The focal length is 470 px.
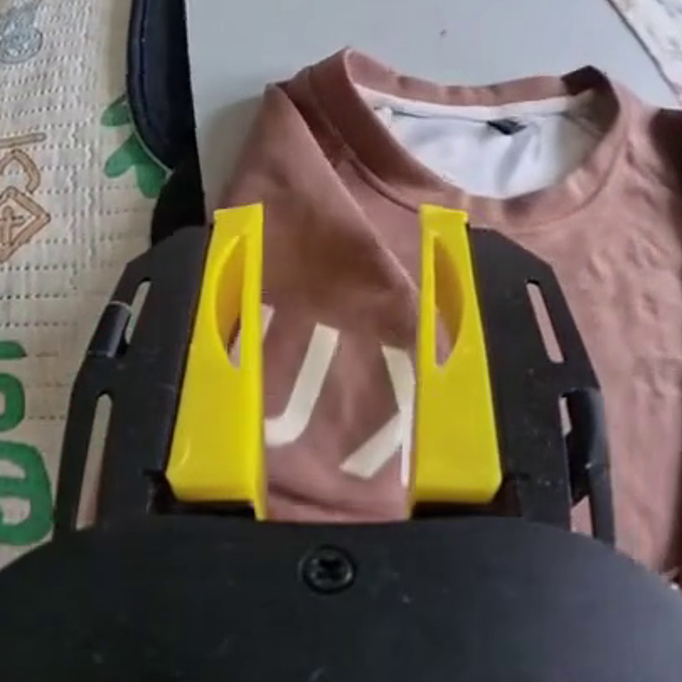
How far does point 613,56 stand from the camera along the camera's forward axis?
352 mm

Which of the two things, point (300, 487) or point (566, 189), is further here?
point (566, 189)

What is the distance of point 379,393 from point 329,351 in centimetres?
2.6

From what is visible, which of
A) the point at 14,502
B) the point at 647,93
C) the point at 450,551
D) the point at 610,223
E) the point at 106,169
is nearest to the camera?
the point at 450,551

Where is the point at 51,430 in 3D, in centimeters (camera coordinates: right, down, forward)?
(-12.3, 4.6, 18.7)

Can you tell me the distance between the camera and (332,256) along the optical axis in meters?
0.192

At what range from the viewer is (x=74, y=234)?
20.9 centimetres

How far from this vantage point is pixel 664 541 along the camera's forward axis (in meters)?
0.232

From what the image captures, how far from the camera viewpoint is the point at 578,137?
0.904 feet

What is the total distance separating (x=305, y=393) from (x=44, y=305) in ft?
0.422

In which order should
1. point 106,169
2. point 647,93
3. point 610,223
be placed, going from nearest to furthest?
1. point 106,169
2. point 610,223
3. point 647,93

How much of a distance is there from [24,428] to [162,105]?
0.179m

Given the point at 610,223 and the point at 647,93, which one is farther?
the point at 647,93

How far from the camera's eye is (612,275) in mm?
261

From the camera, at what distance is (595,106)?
283 mm

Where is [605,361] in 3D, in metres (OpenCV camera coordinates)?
(0.146, 0.019, 0.246)

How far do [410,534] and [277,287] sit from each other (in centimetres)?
14.0

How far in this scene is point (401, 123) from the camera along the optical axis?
10.04 inches

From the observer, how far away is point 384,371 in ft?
0.633

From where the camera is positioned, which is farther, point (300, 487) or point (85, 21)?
point (85, 21)

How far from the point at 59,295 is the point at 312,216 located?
0.412ft

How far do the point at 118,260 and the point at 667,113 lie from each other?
422 millimetres

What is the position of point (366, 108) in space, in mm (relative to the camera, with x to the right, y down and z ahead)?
(12, -108, 203)
